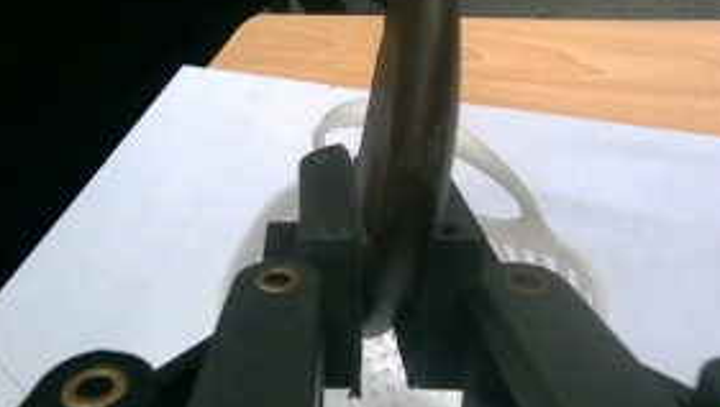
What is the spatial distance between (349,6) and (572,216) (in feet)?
4.305

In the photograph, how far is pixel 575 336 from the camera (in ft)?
0.208

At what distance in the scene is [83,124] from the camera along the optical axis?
1.099 m

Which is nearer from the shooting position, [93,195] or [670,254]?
[670,254]

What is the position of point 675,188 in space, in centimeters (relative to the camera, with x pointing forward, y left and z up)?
(27.1, -14.6, 0.8)

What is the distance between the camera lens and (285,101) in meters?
0.437

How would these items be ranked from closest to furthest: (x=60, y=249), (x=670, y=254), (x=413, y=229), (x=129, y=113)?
(x=413, y=229) < (x=670, y=254) < (x=60, y=249) < (x=129, y=113)

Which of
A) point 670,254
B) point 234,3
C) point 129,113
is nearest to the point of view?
point 670,254

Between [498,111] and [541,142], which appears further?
[498,111]

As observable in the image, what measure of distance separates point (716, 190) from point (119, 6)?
1144 millimetres

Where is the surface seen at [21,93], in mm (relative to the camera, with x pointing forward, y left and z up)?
(987, 638, 207)

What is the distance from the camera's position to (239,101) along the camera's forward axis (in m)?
0.464

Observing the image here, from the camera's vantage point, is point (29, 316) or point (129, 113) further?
point (129, 113)

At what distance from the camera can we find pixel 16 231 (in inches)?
40.75

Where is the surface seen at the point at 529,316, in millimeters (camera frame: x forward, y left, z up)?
(67, -19, -13)

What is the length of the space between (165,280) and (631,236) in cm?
28.5

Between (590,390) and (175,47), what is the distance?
51.93 inches

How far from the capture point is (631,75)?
0.341 metres

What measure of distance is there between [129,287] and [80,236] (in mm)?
94

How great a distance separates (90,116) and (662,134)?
109.6cm

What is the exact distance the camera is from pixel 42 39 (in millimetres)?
995

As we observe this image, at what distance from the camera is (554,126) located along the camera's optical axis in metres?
0.319

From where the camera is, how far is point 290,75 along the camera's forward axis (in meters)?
0.476
